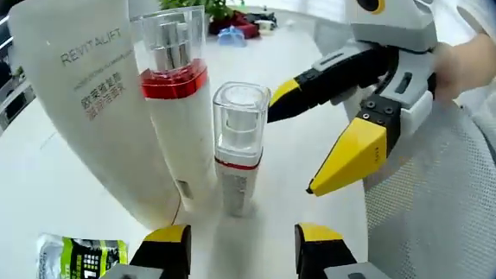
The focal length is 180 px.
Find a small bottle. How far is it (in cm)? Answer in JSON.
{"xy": [241, 103], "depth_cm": 8.9}
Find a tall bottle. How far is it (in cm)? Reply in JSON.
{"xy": [174, 79], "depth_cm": 8.7}
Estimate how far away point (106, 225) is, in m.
0.146
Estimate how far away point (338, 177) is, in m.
0.079
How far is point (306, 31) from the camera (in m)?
1.281
